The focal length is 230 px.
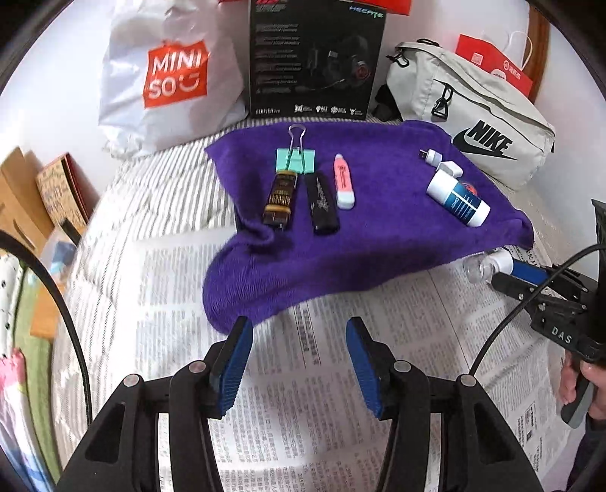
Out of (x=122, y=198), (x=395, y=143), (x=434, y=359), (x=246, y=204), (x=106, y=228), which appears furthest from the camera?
(x=395, y=143)

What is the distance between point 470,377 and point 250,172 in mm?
241

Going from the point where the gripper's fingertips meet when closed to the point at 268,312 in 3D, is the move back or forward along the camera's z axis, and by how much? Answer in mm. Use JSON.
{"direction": "forward", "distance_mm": 22}

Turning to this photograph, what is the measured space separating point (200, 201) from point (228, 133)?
0.294 ft

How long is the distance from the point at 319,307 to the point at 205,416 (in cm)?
11.4

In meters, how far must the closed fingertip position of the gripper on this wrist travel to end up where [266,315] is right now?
0.032

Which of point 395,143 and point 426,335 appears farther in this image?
point 395,143

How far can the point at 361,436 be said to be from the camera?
4.35 inches

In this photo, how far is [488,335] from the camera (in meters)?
0.148

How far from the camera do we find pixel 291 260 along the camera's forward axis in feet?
0.460

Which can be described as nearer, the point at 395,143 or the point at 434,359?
the point at 434,359

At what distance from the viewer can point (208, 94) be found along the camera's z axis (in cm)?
22.8

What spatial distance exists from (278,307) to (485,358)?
17.9cm

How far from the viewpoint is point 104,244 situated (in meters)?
0.185

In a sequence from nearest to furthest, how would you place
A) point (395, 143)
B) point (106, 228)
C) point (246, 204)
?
1. point (246, 204)
2. point (106, 228)
3. point (395, 143)

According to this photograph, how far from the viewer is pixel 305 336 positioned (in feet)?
0.496

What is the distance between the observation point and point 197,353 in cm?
13.7

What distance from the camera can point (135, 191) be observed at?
23.2 cm

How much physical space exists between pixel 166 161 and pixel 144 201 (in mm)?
84

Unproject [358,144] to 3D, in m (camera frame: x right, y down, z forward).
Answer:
(0.079, -0.161, 0.280)

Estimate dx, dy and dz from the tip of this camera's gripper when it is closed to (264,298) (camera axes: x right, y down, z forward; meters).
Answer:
(-0.022, -0.013, 0.013)

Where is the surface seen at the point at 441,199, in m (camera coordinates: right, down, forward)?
(0.158, -0.071, 0.218)

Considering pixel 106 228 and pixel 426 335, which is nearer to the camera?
pixel 426 335

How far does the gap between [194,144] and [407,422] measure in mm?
380

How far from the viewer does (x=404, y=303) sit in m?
0.167

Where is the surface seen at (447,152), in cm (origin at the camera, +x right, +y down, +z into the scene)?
(23.3, -17.4, 28.1)

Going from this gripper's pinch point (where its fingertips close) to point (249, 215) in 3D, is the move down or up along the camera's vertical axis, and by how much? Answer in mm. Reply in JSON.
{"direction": "up", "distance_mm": 70}
